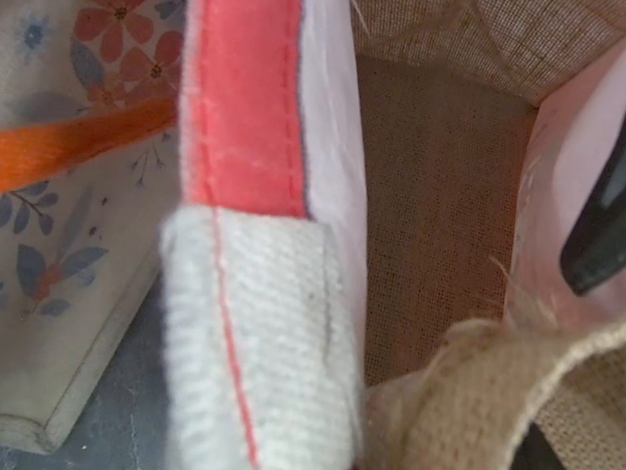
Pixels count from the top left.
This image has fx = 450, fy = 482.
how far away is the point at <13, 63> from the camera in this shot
20.3 cm from the camera.
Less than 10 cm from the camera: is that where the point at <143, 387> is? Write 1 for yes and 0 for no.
0
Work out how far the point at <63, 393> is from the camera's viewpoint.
The camera is 29.4 cm from the point at <63, 393>.
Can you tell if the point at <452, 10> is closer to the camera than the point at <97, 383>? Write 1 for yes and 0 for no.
1
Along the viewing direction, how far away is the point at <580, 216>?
8.8 cm or so.
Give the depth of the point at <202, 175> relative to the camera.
It's roughly 6.9 cm from the lens.
